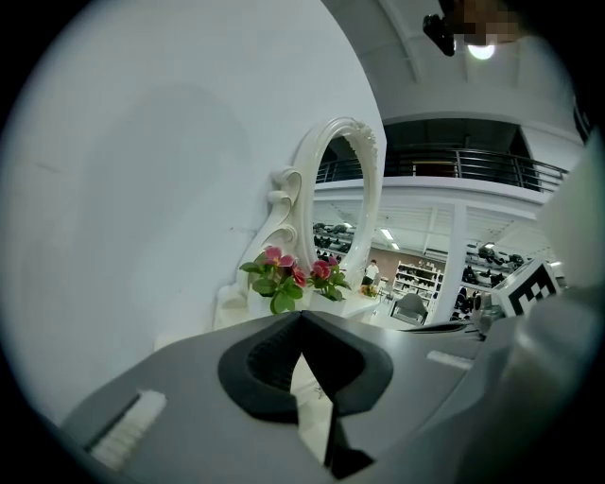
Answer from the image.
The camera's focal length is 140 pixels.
Guess how far the spot at pixel (321,285) is from the lens.
A: 21.8 centimetres
B: 31.8 centimetres
C: 14.9 centimetres
=> B
how far the spot at pixel (388,261) from the spot at pixel (422,233)
A: 227.8 centimetres
B: 468.7 centimetres
=> A
From the camera's point of view, is the spot at pixel (316,149) or the spot at pixel (422,233) farther away?
A: the spot at pixel (422,233)
B: the spot at pixel (316,149)
=> A
From where this photo was taken, how far away is the spot at pixel (386,187)?
A: 247.9 centimetres
B: 448.8 centimetres
=> A
How much extra depth does the spot at pixel (388,261) have over the spot at pixel (274,167)?
A: 113.1 centimetres
B: 1066.2 centimetres
C: 504.7 centimetres
D: 238.9 centimetres
=> C
Is the spot at pixel (382,324) less than 80 centimetres from the camera?
A: Yes
B: No
=> A
What's the 3D distance the spot at pixel (274,167) to the spot at pixel (382,324)?
A: 77.1 centimetres
B: 145.6 centimetres
C: 275.0 centimetres
D: 519.3 centimetres
=> A
how far is the spot at pixel (316,149) from the spot at pixel (321,285) in real life
A: 33.8 centimetres
B: 10.0 centimetres
C: 18.4 centimetres
D: 5.4 centimetres
=> A
